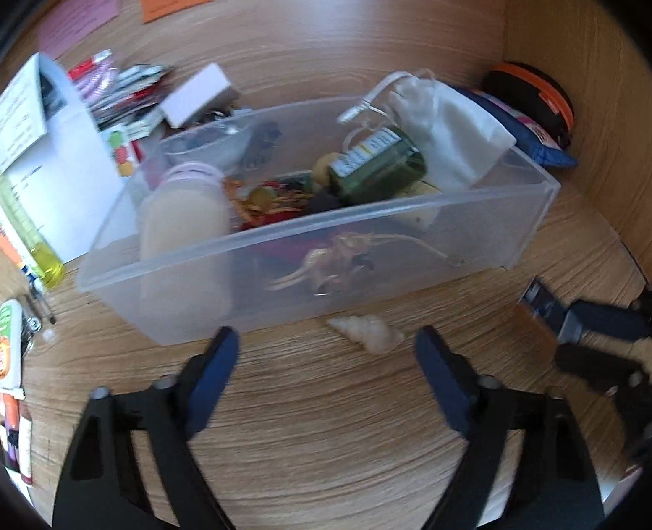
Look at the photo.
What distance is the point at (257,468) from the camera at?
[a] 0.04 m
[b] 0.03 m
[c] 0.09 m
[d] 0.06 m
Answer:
[c]
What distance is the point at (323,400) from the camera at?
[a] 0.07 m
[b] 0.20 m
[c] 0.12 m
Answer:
[c]
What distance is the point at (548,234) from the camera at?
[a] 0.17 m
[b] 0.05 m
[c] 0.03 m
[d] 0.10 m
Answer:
[a]
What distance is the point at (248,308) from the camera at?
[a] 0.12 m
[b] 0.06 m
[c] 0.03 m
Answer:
[a]
